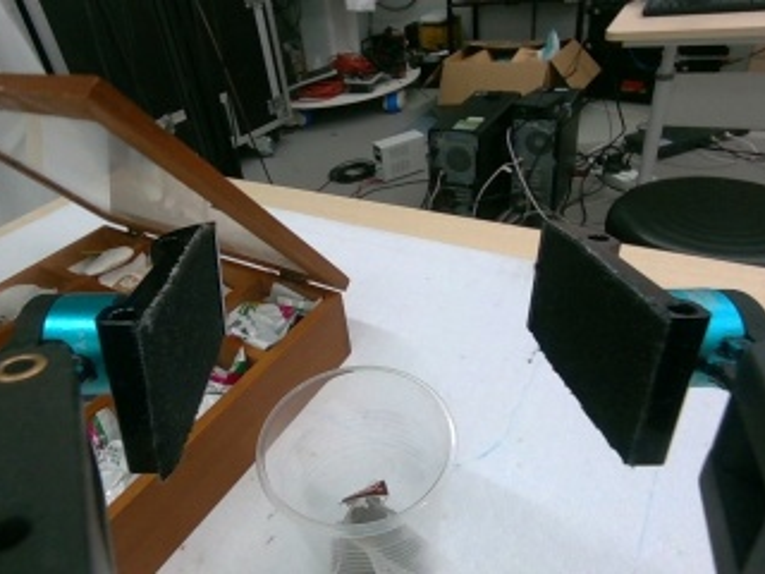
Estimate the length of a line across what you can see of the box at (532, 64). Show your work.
Real span ≈ 68.5 cm
Opposite edges: (440, 77), (589, 57)
Span in pixels = √((589 - 440)² + (77 - 57)²) = 150 px
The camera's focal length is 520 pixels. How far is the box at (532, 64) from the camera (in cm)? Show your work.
Distance = focal length · real span / span in pixels = 520 · 68.5 / 150 = 237.5 cm
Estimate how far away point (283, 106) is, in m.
2.84
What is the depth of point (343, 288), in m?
0.33
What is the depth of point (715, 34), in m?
1.02
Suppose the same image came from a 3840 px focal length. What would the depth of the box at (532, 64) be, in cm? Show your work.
Distance = focal length · real span / span in pixels = 3840 · 68.5 / 150 = 1753.6 cm
